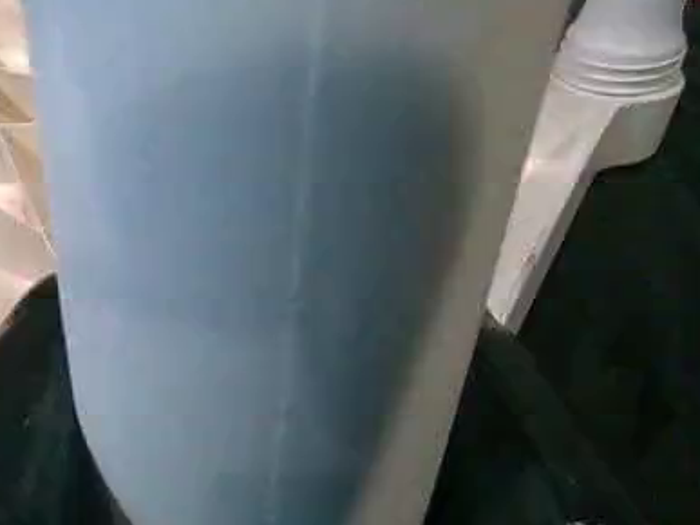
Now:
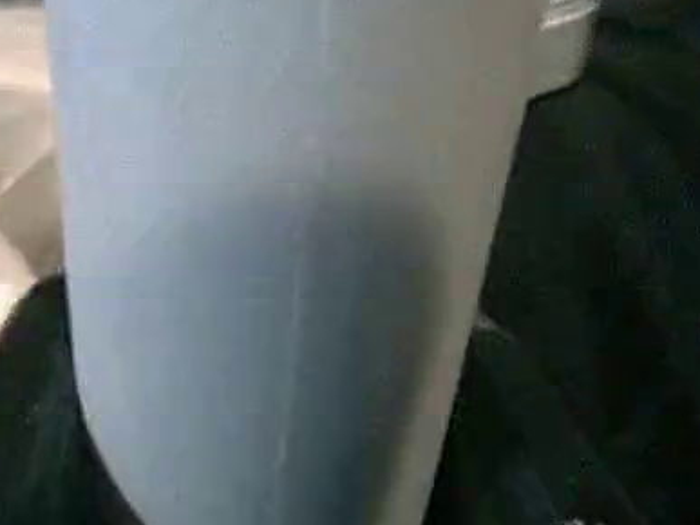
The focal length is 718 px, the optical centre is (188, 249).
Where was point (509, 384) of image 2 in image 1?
on the gripper
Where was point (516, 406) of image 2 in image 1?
on the gripper
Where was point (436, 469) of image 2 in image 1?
on the gripper
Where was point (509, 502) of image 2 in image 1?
on the gripper
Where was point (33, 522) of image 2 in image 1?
on the gripper
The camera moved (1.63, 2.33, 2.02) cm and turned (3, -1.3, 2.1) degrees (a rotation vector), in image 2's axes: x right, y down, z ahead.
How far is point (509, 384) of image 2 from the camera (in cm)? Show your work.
Match in image 1: it moves with the camera, so can't triangulate
Estimated depth ~ 7.1 cm
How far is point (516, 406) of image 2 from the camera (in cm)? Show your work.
Match in image 1: it moves with the camera, so can't triangulate
Estimated depth ~ 6.8 cm
